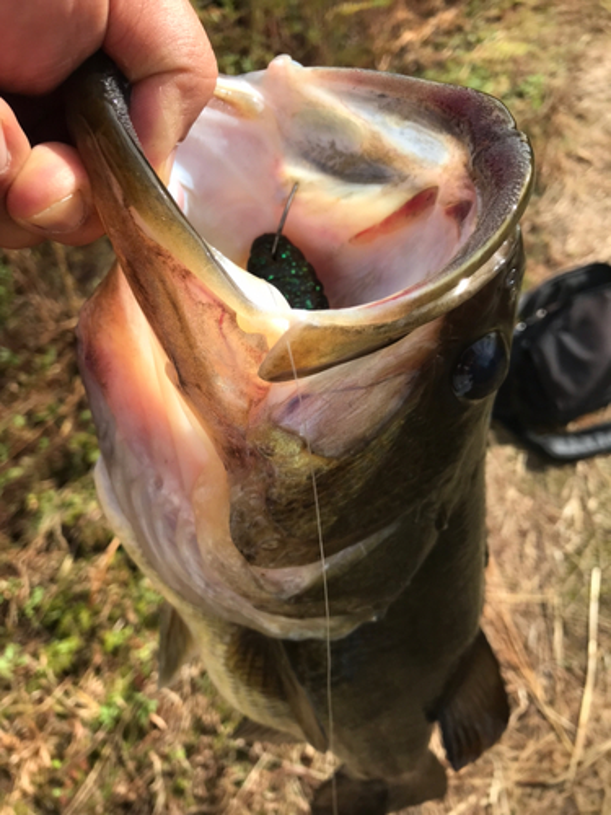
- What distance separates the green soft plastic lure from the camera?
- I'd estimate 24.6 cm.
